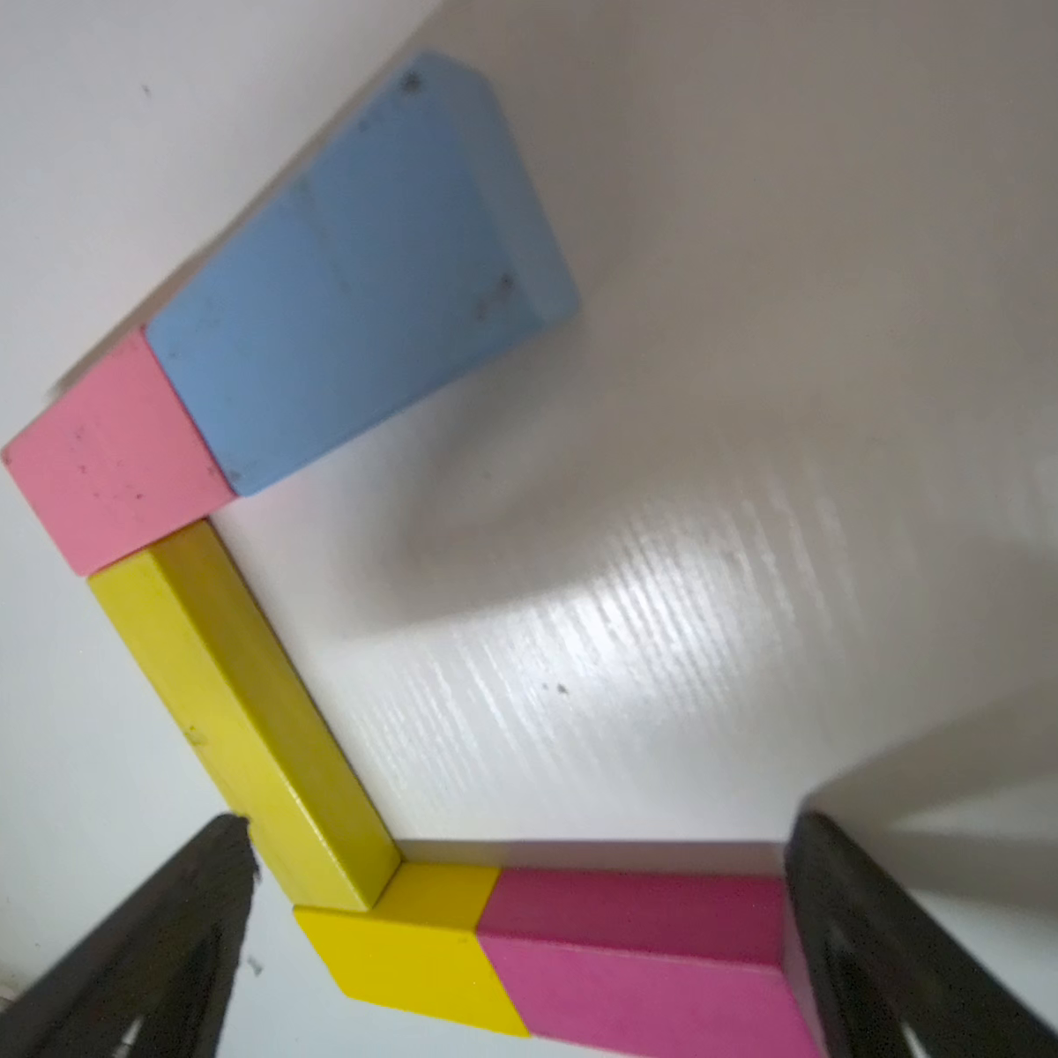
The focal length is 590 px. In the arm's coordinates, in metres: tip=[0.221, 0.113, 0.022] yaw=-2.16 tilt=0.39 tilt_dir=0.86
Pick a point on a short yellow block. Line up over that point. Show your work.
Short yellow block: pixel (403, 953)
Where the gripper would land: (553, 771)
Offset right in the picture ≈ -0.030 m
Offset up in the picture ≈ -0.051 m
Picture right, in the arm's axes = (cos(yaw), sin(yaw)) = (cos(-2.16), sin(-2.16)) = (-0.556, -0.831)
Picture up, in the arm's axes = (-sin(yaw), cos(yaw)) = (0.831, -0.556)
Move = offset right * picture right + offset up * picture up = -0.030 * (-0.556, -0.831) + (-0.051) * (0.831, -0.556) = (-0.026, 0.053) m
New position = tip + move = (0.221, 0.113) + (-0.026, 0.053) = (0.195, 0.166) m
Length of the move = sqrt((-0.026)^2 + 0.053^2) = 0.059 m
Lined up before moving (within 0.02 m)? 0.059 >= 0.02, so no
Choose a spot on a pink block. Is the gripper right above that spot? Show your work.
Pink block: pixel (115, 472)
Where the gripper would land: (553, 771)
Offset right in the picture ≈ -0.080 m
Offset up in the picture ≈ 0.049 m
Picture right, in the arm's axes = (cos(yaw), sin(yaw)) = (cos(-2.16), sin(-2.16)) = (-0.556, -0.831)
Picture up, in the arm's axes = (-sin(yaw), cos(yaw)) = (0.831, -0.556)
Move = offset right * picture right + offset up * picture up = -0.080 * (-0.556, -0.831) + 0.049 * (0.831, -0.556) = (0.085, 0.039) m
New position = tip + move = (0.221, 0.113) + (0.085, 0.039) = (0.306, 0.152) m
Length of the move = sqrt(0.085^2 + 0.039^2) = 0.094 m
Lined up (within 0.02 m)? 0.094 >= 0.02, so no
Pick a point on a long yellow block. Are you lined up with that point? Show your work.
Long yellow block: pixel (174, 597)
Where the gripper would land: (553, 771)
Offset right in the picture ≈ -0.076 m
Offset up in the picture ≈ 0.024 m
Picture right, in the arm's axes = (cos(yaw), sin(yaw)) = (cos(-2.16), sin(-2.16)) = (-0.556, -0.831)
Picture up, in the arm's axes = (-sin(yaw), cos(yaw)) = (0.831, -0.556)
Move = offset right * picture right + offset up * picture up = -0.076 * (-0.556, -0.831) + 0.024 * (0.831, -0.556) = (0.062, 0.050) m
New position = tip + move = (0.221, 0.113) + (0.062, 0.050) = (0.283, 0.163) m
Length of the move = sqrt(0.062^2 + 0.050^2) = 0.080 m
Lined up (within 0.02 m)? 0.080 >= 0.02, so no
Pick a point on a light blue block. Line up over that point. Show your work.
Light blue block: pixel (391, 273)
Where the gripper would land: (553, 771)
Offset right in the picture ≈ -0.018 m
Offset up in the picture ≈ 0.082 m
Picture right, in the arm's axes = (cos(yaw), sin(yaw)) = (cos(-2.16), sin(-2.16)) = (-0.556, -0.831)
Picture up, in the arm's axes = (-sin(yaw), cos(yaw)) = (0.831, -0.556)
Move = offset right * picture right + offset up * picture up = -0.018 * (-0.556, -0.831) + 0.082 * (0.831, -0.556) = (0.078, -0.031) m
New position = tip + move = (0.221, 0.113) + (0.078, -0.031) = (0.299, 0.082) m
Length of the move = sqrt(0.078^2 + (-0.031)^2) = 0.084 m
Lined up before moving (within 0.02 m)? 0.084 >= 0.02, so no
